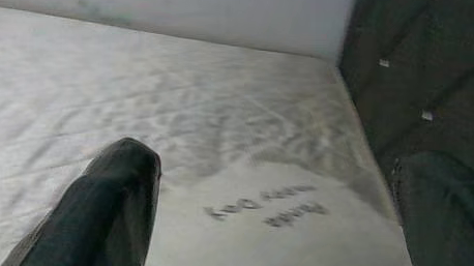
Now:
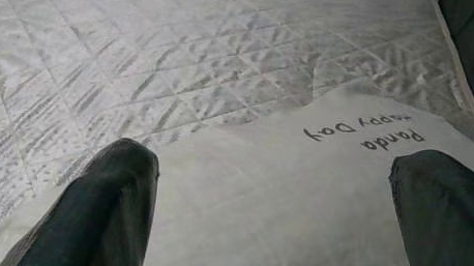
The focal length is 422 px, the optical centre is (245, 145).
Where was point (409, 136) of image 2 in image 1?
[312, 209]
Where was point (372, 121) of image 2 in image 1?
[276, 195]
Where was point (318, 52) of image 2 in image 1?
[227, 114]
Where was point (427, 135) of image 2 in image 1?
[330, 206]
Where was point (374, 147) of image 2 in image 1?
[278, 225]
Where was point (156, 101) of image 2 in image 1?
[53, 171]
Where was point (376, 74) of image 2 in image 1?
[283, 136]
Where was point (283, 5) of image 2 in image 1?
[192, 67]
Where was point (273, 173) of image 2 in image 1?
[174, 261]
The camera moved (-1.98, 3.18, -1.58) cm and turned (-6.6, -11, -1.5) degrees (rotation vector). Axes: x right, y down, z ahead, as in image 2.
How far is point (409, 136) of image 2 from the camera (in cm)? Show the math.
Match in image 1: (312, 209)
Lens distortion: small
With the camera's turn undone = (312, 209) rotated by (6.6, 11, 1.5) degrees = (396, 165)
Parallax in y = 165 - 136 = 29 px
Pixels from centre = 165 - 145 = 20 px
Depth = (focal length * move down - pixels from centre * move ahead) / parallax = (422 * 3.18 - 20 * (-1.58)) / 29 = (1341.96 - (-31.6)) / 29 = 1373.56 / 29 = 47.4 cm
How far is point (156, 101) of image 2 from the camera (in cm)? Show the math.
Match in image 1: (53, 171)
Lens distortion: small
With the camera's turn undone = (53, 171) rotated by (6.6, 11, 1.5) degrees = (144, 118)
Parallax in y = 118 - 101 = 17 px
Pixels from centre = 118 - 145 = -27 px
Depth = (focal length * move down - pixels from centre * move ahead) / parallax = (422 * 3.18 - (-27) * (-1.58)) / 17 = (1341.96 - 42.66) / 17 = 1299.3 / 17 = 76.4 cm
